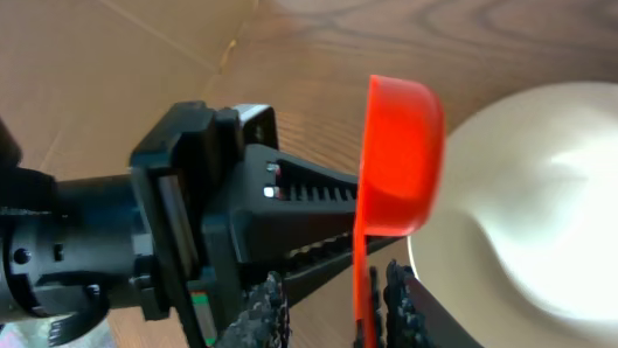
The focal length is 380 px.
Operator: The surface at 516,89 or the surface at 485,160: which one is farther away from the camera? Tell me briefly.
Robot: The surface at 516,89, I'd say.
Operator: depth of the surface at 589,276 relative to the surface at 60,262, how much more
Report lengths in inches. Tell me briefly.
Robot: Roughly 3.7 inches.
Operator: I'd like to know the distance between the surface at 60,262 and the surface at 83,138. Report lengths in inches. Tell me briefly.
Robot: Just about 29.1 inches.
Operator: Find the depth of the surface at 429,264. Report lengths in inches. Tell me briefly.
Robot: About 9.9 inches.
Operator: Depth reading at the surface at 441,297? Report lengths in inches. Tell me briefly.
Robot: 9.3 inches.
